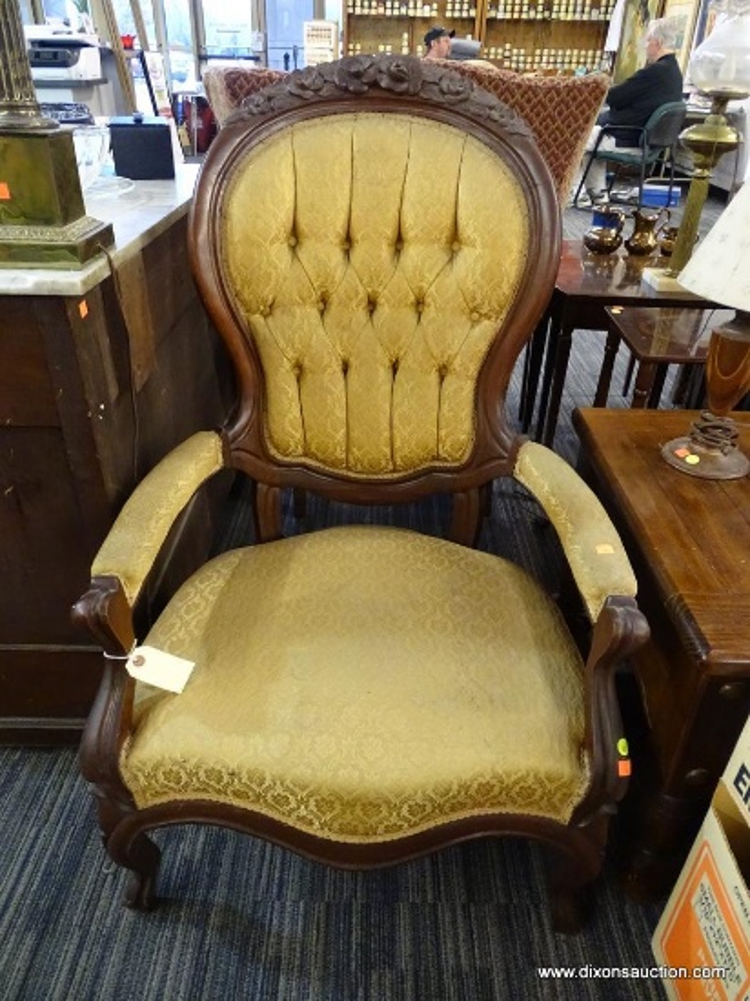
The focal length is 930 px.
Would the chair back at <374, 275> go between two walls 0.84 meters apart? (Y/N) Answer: Y
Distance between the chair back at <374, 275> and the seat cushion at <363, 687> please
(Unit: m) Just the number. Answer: 0.595
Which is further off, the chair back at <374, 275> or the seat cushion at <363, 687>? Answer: chair back
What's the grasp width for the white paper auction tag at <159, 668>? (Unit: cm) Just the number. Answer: 4.4
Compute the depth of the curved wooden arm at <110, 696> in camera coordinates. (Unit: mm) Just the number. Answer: 1111
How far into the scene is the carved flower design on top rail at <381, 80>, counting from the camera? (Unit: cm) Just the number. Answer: 128.6
